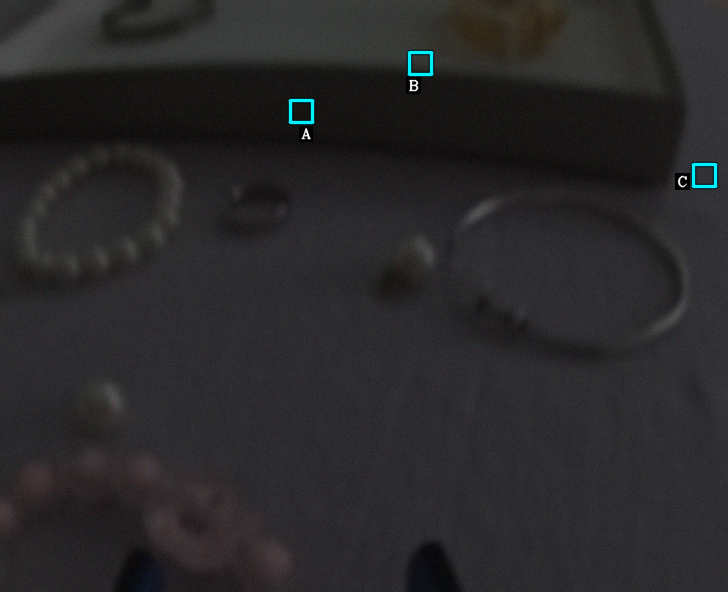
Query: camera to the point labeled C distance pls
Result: 23.8 cm
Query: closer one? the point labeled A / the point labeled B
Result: The point labeled A
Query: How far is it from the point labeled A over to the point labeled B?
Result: 8.4 cm
